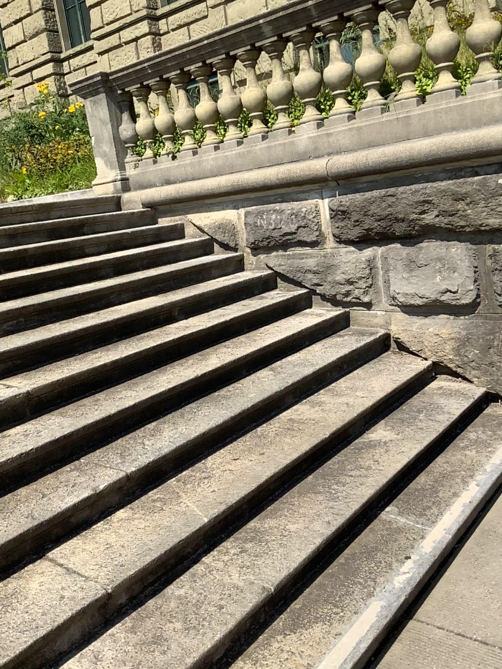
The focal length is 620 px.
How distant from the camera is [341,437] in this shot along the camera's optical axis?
3230 mm

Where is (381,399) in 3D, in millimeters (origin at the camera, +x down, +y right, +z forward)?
(377, 757, 3561)

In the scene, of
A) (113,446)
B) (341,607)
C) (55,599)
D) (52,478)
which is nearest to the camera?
(55,599)

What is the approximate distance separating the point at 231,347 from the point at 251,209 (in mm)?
1366

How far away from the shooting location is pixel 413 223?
12.9ft

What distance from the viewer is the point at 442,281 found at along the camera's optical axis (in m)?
3.90

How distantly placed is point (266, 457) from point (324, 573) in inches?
23.8

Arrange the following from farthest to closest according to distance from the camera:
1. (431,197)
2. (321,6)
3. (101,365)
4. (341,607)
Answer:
(321,6) > (431,197) > (101,365) > (341,607)

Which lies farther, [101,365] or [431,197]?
[431,197]

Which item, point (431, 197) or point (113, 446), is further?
point (431, 197)

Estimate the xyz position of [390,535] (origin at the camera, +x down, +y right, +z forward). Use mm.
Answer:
(835, 580, 2575)

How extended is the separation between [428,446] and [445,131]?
191 cm

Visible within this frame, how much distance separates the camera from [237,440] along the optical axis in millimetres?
3011

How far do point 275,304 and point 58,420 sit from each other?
2034 mm

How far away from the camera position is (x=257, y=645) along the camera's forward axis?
6.79 ft

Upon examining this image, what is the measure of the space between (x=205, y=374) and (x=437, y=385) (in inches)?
57.3

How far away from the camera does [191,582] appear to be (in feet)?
7.32

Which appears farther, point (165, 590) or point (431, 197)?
point (431, 197)

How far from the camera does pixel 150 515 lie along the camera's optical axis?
2433 mm

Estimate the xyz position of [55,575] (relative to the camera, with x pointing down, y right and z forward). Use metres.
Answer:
(0.81, -0.65, 2.09)

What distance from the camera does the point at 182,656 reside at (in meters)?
1.84

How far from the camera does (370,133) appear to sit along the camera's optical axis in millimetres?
4100

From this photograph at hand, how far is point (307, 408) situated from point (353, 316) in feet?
3.91
